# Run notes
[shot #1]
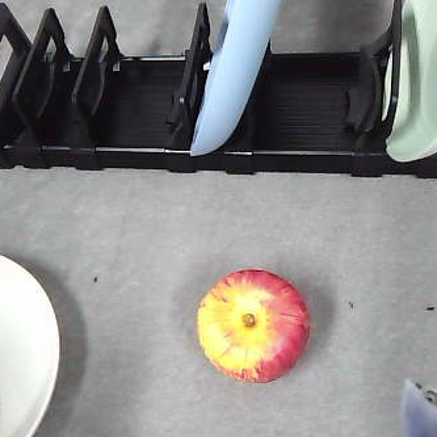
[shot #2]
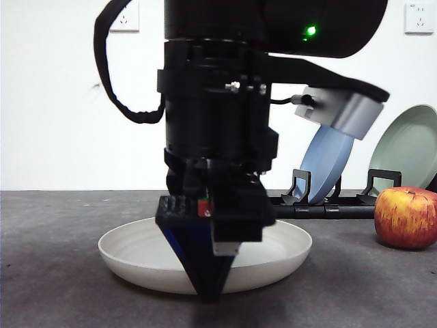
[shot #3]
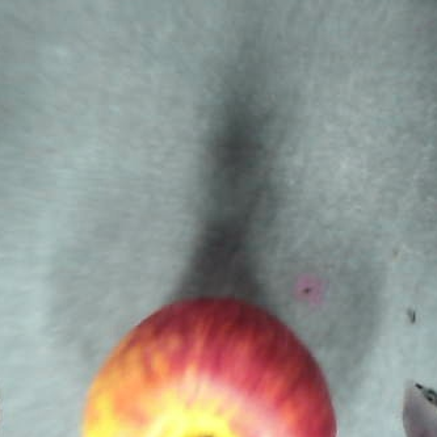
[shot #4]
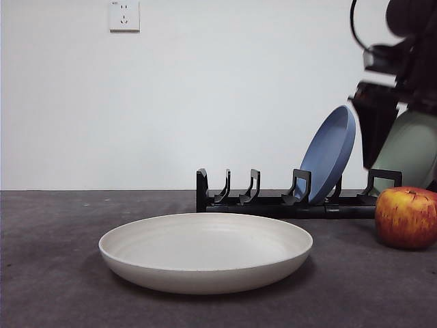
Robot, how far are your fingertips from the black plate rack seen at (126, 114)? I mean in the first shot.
44 centimeters
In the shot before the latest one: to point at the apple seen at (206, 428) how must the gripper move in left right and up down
left: 0 centimeters and down: 2 centimeters
